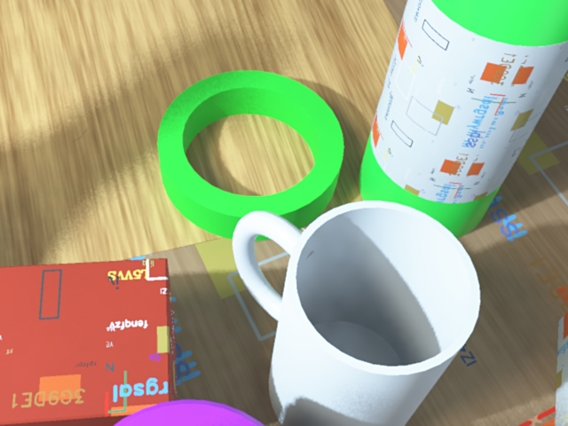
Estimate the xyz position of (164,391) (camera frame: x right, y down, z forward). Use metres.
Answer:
(-0.045, 0.068, 0.281)

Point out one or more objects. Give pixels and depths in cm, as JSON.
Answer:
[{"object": "mug", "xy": [363, 308], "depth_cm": 36.1}]

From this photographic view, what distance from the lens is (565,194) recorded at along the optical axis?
436 mm

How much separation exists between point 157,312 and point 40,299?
47 millimetres

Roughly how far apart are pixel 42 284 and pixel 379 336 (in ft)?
0.548

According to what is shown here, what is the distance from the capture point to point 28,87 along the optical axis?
0.447 meters

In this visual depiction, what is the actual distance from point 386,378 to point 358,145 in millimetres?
213

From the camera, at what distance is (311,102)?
1.400 feet

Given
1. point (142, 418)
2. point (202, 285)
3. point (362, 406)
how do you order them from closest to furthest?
point (142, 418)
point (362, 406)
point (202, 285)

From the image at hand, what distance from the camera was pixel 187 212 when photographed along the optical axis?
40.0cm

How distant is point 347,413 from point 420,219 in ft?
0.265

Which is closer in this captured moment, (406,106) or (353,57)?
(406,106)

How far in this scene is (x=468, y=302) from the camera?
273 mm

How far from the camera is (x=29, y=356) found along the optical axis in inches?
11.19

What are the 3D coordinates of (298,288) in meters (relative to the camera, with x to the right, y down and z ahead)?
(0.006, 0.032, 0.314)

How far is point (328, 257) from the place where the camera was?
314 millimetres

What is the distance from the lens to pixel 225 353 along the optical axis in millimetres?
367

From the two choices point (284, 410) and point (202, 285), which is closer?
point (284, 410)
